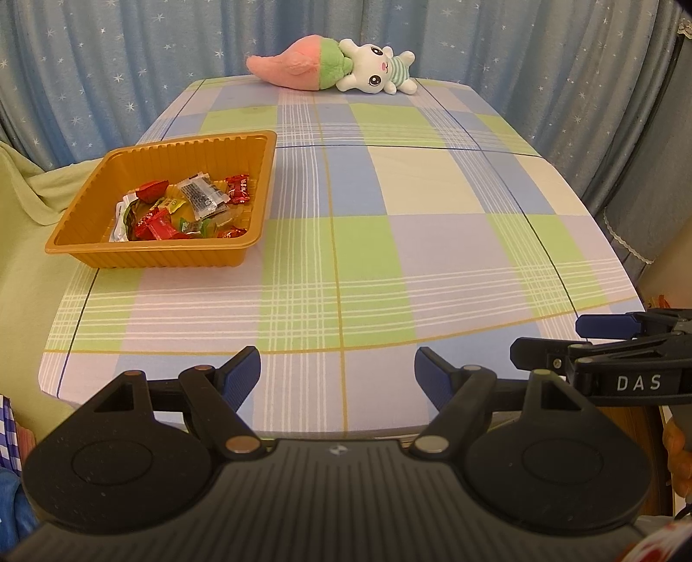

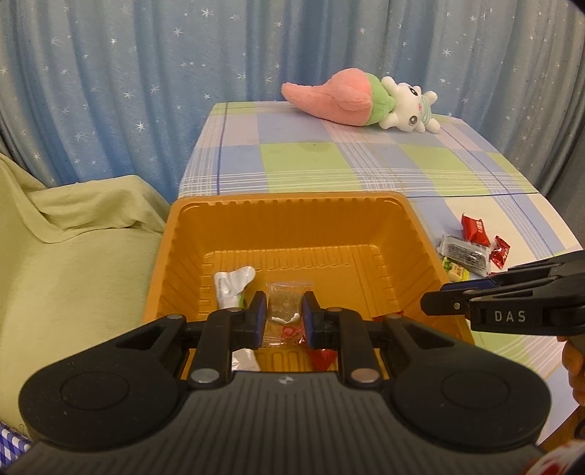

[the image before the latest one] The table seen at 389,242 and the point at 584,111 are 1.27 m apart.
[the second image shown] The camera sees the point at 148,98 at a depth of 0.67 m.
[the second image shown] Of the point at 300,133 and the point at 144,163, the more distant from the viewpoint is the point at 144,163.
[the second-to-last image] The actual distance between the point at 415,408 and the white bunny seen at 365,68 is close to 0.66 m.
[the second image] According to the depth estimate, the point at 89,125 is 0.70 m from the camera.
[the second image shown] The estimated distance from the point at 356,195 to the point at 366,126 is 0.37 m.
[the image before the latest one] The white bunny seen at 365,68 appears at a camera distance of 0.60 m.
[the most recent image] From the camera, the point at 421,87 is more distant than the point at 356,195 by 0.43 m.
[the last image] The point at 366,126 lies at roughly 0.59 m from the camera.
